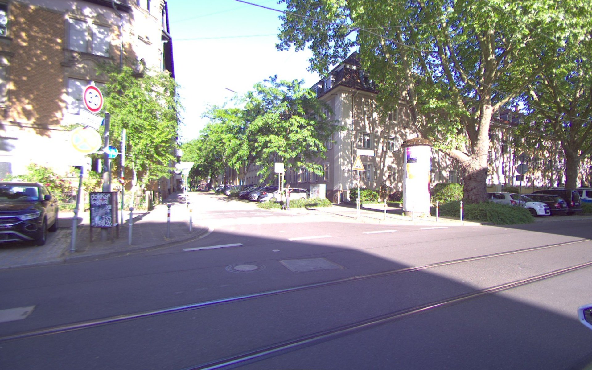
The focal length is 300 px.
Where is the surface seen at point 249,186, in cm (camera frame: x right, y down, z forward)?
(-603, -6, 3756)

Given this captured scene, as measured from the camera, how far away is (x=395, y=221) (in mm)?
13435

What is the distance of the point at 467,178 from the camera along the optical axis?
1820 centimetres

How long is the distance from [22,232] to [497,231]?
14039 mm

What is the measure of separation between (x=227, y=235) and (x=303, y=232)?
2410 millimetres

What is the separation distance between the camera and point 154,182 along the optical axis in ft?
68.3

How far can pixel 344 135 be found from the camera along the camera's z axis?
90.5 ft

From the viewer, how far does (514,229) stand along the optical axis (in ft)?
38.1

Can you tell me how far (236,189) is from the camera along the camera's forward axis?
1551 inches

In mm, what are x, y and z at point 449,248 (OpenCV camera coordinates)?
(3824, 1503, 7677)

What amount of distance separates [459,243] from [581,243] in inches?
146

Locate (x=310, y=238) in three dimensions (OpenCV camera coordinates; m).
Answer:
(0.37, 1.44, 8.91)

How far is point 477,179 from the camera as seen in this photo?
17.9 m

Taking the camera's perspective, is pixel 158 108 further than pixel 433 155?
No

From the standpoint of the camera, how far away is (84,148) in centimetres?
707

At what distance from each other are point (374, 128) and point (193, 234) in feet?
78.4

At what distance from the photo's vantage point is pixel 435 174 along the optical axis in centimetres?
3444

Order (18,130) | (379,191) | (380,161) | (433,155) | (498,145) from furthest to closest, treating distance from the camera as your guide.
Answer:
1. (498,145)
2. (433,155)
3. (380,161)
4. (379,191)
5. (18,130)

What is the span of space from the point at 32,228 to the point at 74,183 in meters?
12.8

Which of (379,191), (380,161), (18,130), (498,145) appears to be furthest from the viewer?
(498,145)

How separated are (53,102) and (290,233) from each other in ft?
54.6

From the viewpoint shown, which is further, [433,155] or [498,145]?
[498,145]

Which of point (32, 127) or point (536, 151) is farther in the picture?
point (536, 151)
